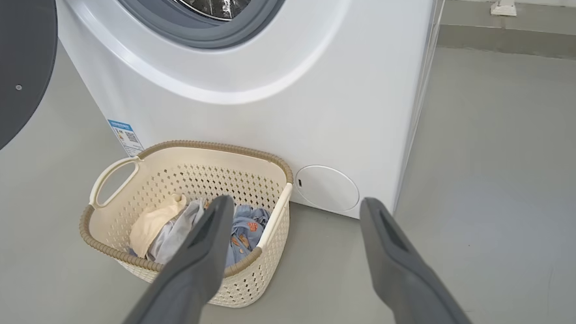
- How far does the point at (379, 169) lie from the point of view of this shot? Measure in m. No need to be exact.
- The depth of the point at (379, 169) is 0.44 m.
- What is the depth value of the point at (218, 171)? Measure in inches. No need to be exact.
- From where the picture was taken, the point at (218, 171) is about 22 in away.
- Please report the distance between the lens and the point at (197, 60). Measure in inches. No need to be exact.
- The depth of the point at (197, 60) is 18 in.
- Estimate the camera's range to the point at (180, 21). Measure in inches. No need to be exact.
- The point at (180, 21) is at a depth of 18 in.
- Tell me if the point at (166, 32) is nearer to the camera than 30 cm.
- nope
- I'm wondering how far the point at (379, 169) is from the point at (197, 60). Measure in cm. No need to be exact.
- Between the point at (197, 60) and the point at (379, 169), the distance is 30 cm.
